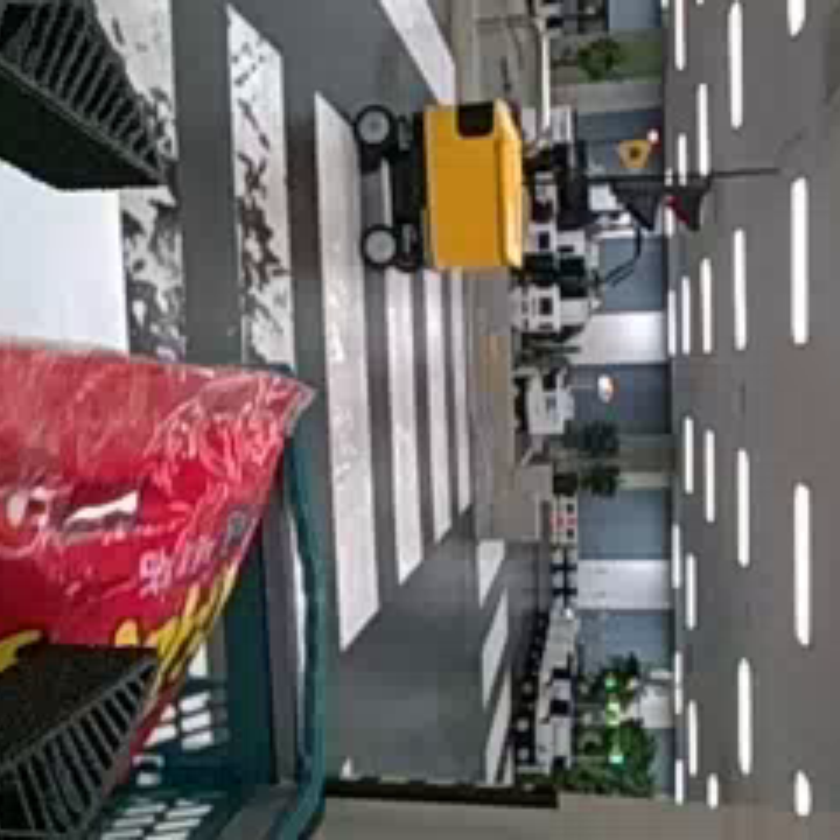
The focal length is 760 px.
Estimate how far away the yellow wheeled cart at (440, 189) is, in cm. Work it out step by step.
Physical span ~ 68.8 cm
Edge pixels: (438, 111), (443, 268)
Span in the image = sqrt((443 - 438)**2 + (268 - 111)**2) = 157 px
Distance = focal length * physical span / span in the image = 760 * 68.8 / 157 = 333.0 cm
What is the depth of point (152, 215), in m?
1.83
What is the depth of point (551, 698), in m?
9.27
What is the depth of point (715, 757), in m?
9.64
